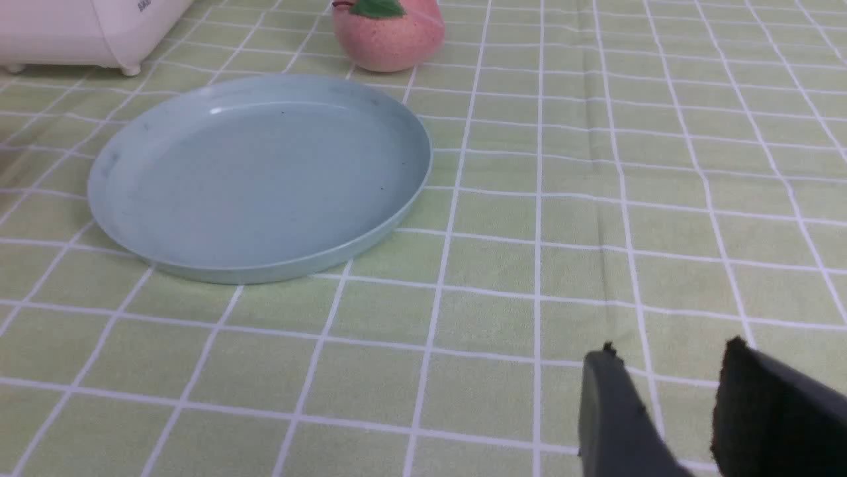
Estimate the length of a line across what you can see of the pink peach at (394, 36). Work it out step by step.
Physical span ≈ 7.9 cm
Edges: (335, 36), (444, 36)
Span in the image = 444 - 335 = 109 px
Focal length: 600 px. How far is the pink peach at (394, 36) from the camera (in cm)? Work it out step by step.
Depth = focal length * physical span / span in the image = 600 * 7.9 / 109 = 43.5 cm
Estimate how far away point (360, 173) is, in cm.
35.8
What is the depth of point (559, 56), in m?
0.477
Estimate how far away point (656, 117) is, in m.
0.410
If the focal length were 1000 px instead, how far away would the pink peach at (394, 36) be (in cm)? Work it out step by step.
Depth = focal length * physical span / span in the image = 1000 * 7.9 / 109 = 72.5 cm
